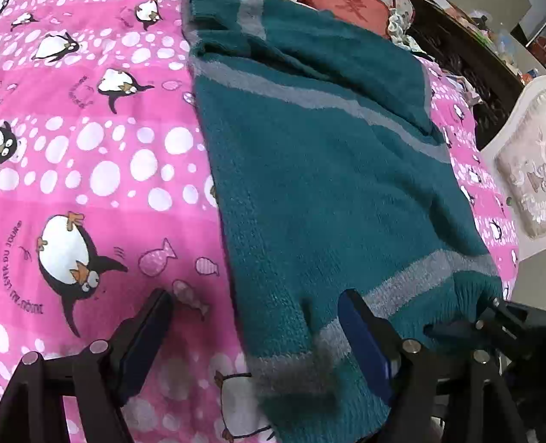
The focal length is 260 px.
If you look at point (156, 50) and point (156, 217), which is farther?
point (156, 50)

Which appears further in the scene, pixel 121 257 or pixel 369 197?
pixel 369 197

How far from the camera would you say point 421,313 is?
0.175 metres

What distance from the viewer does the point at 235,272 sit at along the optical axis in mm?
134

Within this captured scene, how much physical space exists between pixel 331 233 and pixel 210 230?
0.269 ft

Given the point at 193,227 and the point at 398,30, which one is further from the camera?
the point at 398,30

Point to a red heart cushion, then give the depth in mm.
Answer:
(347, 6), 651 mm

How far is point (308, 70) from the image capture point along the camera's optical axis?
0.260 metres

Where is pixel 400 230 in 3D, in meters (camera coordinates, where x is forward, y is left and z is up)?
(0.207, -0.109, -0.007)

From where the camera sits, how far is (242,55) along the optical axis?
22.5cm

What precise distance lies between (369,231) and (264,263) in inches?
3.76

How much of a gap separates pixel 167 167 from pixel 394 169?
0.702 ft

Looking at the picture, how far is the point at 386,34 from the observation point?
0.696m

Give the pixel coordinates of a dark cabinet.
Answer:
(464, 48)

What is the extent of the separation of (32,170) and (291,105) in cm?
21.7

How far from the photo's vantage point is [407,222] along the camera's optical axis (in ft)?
0.705

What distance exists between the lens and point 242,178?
0.509 feet

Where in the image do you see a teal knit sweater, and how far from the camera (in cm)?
(326,173), 20.4 cm

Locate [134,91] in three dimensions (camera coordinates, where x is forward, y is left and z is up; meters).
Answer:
(0.158, 0.100, 0.096)

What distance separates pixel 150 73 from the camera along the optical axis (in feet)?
0.574

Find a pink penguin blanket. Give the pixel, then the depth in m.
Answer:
(43,148), 0.114 m
